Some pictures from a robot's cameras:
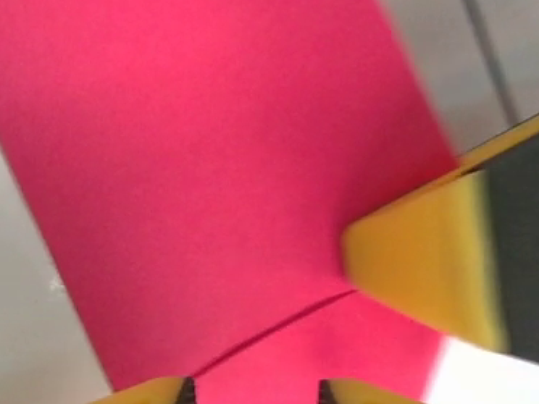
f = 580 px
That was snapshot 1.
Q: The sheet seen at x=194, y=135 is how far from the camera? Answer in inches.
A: The sheet seen at x=194, y=135 appears at a camera distance of 5.7 inches.
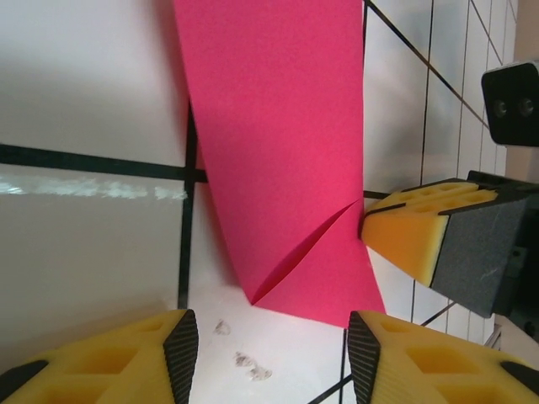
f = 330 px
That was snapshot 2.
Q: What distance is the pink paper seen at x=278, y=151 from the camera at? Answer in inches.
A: The camera sees the pink paper seen at x=278, y=151 at a depth of 4.8 inches.
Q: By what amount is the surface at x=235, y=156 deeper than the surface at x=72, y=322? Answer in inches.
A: The distance from the camera to the surface at x=235, y=156 exceeds that to the surface at x=72, y=322 by 1.2 inches.
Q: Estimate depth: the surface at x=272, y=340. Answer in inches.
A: The surface at x=272, y=340 has a depth from the camera of 5.2 inches.
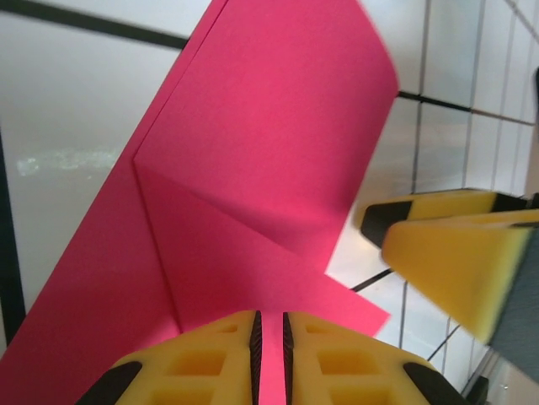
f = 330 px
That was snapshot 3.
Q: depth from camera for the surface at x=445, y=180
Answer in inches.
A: The camera is separated from the surface at x=445, y=180 by 9.5 inches.
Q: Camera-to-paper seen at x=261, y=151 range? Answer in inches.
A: In this image, the depth of the paper seen at x=261, y=151 is roughly 4.5 inches.
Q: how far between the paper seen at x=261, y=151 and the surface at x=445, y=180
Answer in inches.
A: Measured point to point, the paper seen at x=261, y=151 and the surface at x=445, y=180 are 7.3 inches apart.
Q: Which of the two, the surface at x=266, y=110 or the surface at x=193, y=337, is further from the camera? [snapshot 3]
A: Of the surface at x=266, y=110 and the surface at x=193, y=337, the camera is farther from the surface at x=266, y=110.
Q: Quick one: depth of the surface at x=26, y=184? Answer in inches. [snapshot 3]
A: Looking through the camera, the surface at x=26, y=184 is about 2.7 inches away.
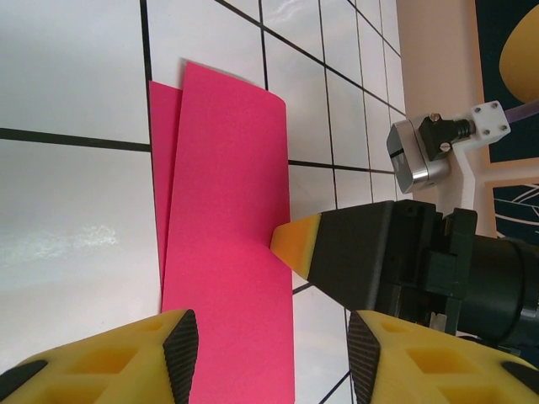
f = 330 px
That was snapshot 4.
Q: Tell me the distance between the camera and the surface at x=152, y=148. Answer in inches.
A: In this image, the depth of the surface at x=152, y=148 is roughly 6.5 inches.
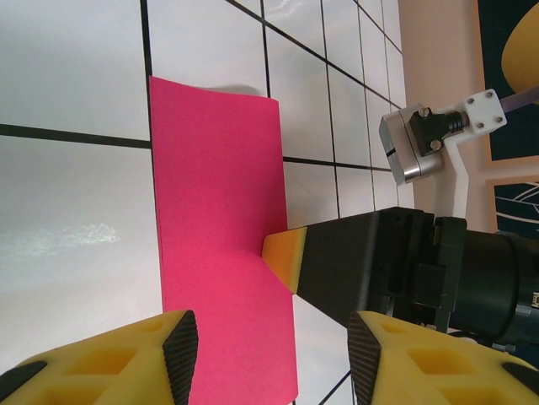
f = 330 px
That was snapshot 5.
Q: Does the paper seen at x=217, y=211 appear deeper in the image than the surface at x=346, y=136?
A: no
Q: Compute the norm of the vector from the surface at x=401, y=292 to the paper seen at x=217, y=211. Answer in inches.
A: Taking depth into account, the surface at x=401, y=292 and the paper seen at x=217, y=211 are 4.2 inches apart.
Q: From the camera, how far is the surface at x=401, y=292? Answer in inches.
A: Looking through the camera, the surface at x=401, y=292 is about 6.2 inches away.
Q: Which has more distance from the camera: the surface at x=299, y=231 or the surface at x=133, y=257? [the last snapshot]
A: Between the surface at x=133, y=257 and the surface at x=299, y=231, the object deeper in the scene is the surface at x=299, y=231.
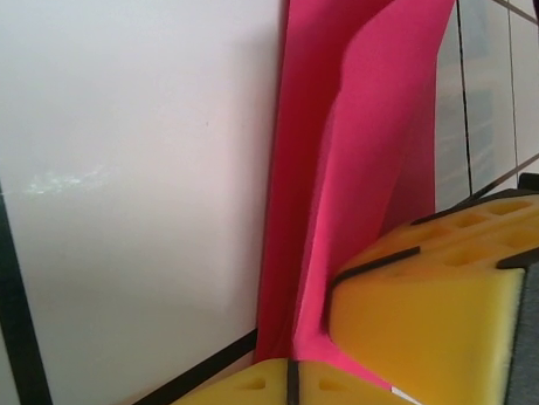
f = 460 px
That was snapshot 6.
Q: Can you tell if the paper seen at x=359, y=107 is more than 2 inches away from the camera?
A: yes
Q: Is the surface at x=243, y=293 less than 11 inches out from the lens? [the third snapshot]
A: yes
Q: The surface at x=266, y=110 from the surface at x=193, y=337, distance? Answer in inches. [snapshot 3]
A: As the crow flies, the surface at x=266, y=110 to the surface at x=193, y=337 is 2.9 inches.
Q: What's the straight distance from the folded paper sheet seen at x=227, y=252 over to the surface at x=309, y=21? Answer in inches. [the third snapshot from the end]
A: The surface at x=309, y=21 lies at a distance from the folded paper sheet seen at x=227, y=252 of about 9.2 inches.
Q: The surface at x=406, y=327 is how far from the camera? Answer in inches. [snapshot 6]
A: The surface at x=406, y=327 is at a depth of 3.7 inches.
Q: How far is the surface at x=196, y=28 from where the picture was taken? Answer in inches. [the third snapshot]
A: Along the camera's viewing axis, the surface at x=196, y=28 is 3.6 inches out.
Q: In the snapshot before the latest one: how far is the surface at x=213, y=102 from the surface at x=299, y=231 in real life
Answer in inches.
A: Measured point to point, the surface at x=299, y=231 and the surface at x=213, y=102 are 3.6 inches apart.
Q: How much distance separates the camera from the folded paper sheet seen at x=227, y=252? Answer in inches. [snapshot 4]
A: The distance from the camera to the folded paper sheet seen at x=227, y=252 is 7.9 inches.
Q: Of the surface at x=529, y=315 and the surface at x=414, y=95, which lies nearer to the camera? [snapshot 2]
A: Of the surface at x=529, y=315 and the surface at x=414, y=95, the shallower in depth is the surface at x=529, y=315.
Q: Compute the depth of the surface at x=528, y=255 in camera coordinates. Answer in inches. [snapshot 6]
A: The distance from the camera to the surface at x=528, y=255 comes out to 3.4 inches.
